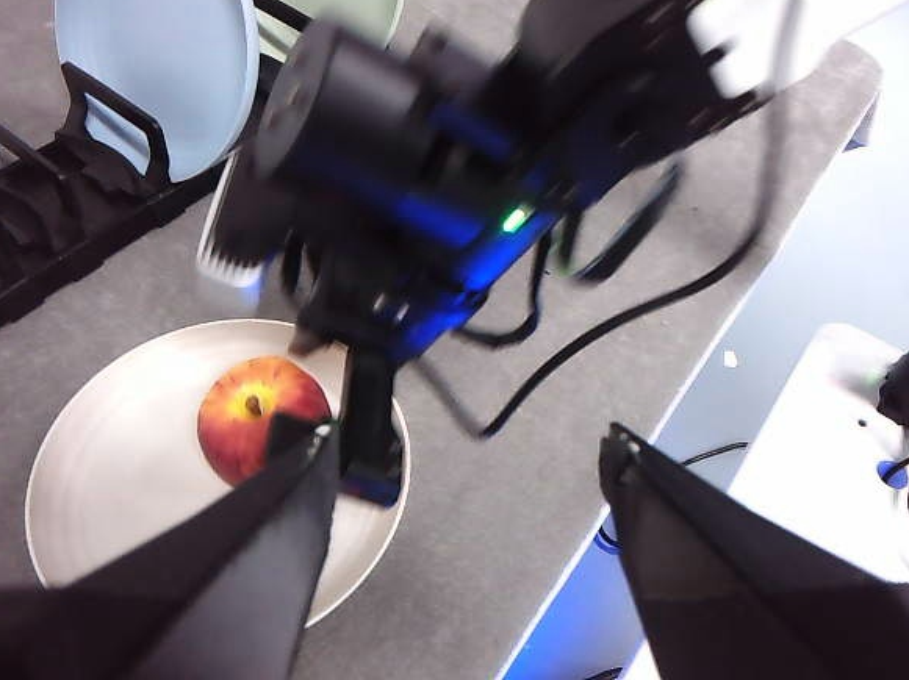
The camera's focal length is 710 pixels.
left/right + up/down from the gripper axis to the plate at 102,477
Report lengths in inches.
left 8.2, down 6.3
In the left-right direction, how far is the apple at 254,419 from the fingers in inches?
left 4.5
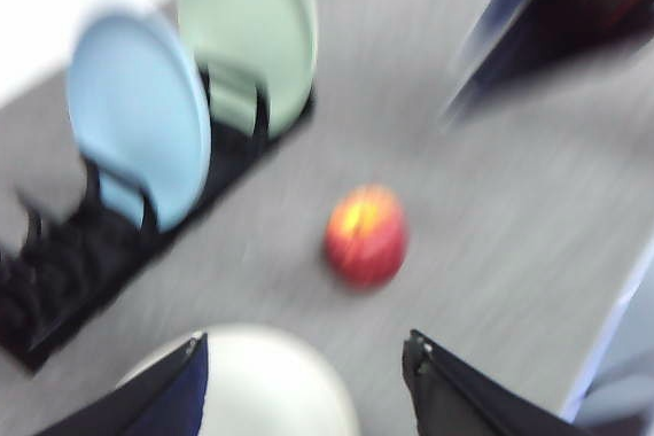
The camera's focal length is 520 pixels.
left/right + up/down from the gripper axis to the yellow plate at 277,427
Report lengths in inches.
left 0.9, down 7.9
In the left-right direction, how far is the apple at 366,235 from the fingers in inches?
right 1.9
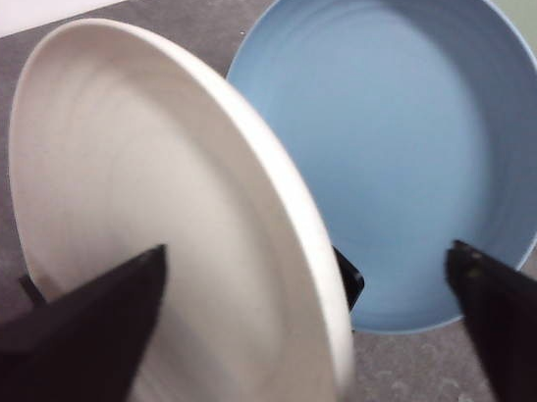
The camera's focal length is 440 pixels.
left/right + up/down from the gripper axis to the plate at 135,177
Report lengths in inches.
left 2.9, up 0.0
